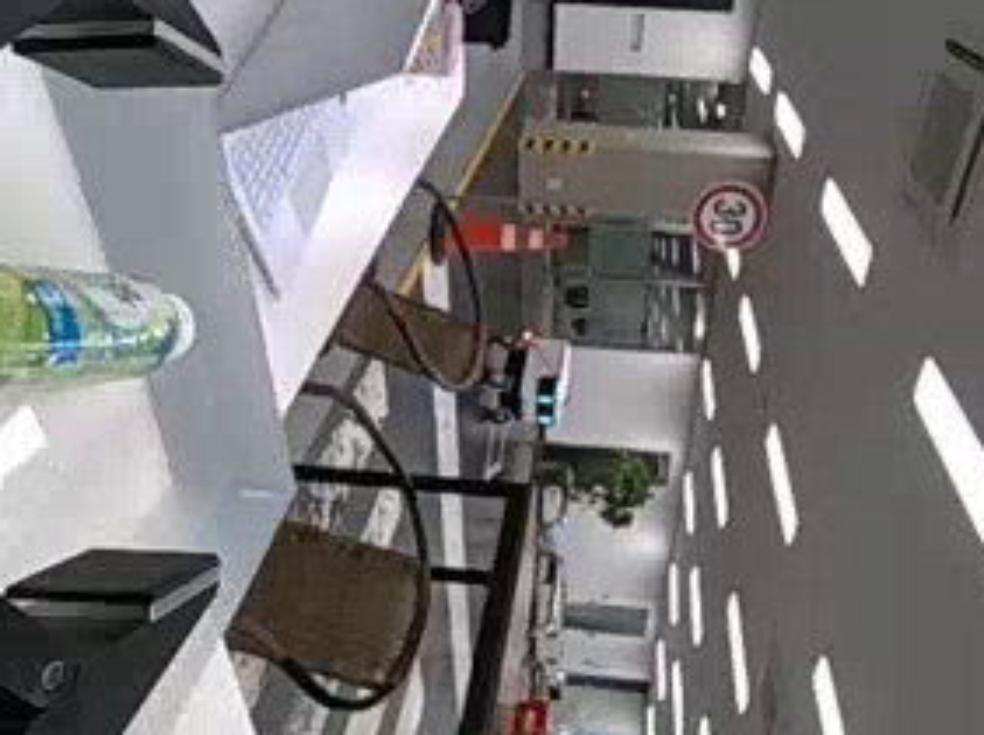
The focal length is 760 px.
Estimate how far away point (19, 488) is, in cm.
37.9
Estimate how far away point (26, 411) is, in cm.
38.1
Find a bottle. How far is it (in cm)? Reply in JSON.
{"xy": [40, 330], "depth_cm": 30.3}
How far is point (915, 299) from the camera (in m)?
4.05
